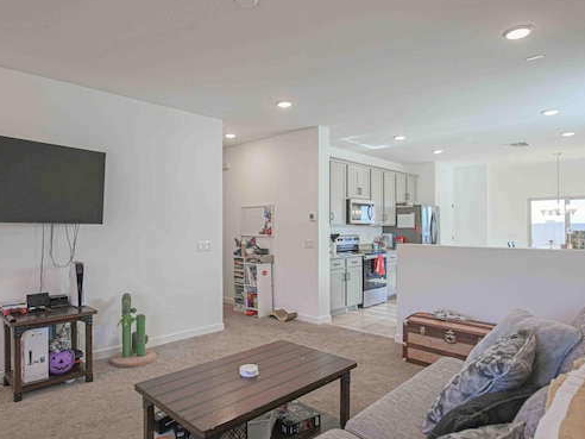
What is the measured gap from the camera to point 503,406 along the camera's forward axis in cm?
134

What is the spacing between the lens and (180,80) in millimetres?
3457

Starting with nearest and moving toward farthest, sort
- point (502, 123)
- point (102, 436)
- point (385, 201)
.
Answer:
point (102, 436)
point (502, 123)
point (385, 201)

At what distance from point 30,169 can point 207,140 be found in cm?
208

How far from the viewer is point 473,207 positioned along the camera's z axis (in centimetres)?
914

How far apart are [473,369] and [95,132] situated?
12.1 feet

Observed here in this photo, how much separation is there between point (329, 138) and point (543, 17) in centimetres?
339

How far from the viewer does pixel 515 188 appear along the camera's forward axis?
348 inches

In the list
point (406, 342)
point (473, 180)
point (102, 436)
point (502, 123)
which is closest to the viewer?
point (102, 436)

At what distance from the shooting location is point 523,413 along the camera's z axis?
1.19 m

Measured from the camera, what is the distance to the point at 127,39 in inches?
106

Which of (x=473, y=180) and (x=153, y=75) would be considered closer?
(x=153, y=75)

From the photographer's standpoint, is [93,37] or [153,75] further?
[153,75]

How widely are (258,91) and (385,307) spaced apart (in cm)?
422

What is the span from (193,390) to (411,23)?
2.65 m

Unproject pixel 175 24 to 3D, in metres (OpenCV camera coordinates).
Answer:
(-0.80, -1.31, 2.52)

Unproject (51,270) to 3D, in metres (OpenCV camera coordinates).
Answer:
(-2.21, 0.47, 3.30)

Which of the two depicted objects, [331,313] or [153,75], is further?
[331,313]

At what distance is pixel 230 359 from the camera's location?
2.33 metres

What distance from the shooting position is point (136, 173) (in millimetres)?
3937

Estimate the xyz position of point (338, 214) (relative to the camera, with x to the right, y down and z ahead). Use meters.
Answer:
(0.72, -0.07, 6.23)

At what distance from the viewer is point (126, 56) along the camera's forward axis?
2.95 meters

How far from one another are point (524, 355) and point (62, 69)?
3.75 metres
